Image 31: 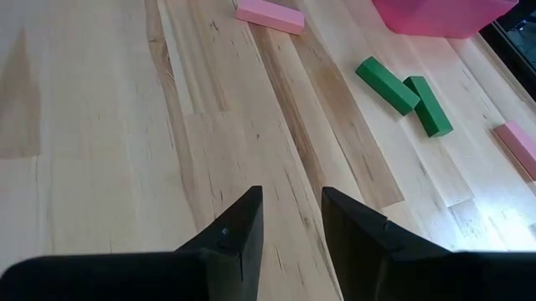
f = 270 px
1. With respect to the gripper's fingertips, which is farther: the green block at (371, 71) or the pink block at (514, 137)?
The pink block.
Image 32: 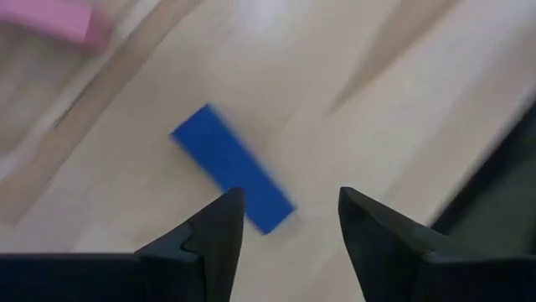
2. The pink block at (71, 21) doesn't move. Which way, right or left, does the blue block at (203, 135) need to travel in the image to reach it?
Left.
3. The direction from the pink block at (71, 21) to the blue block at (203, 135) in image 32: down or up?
Down.
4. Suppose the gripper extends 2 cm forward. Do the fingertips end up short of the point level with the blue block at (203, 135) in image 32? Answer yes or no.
Yes.
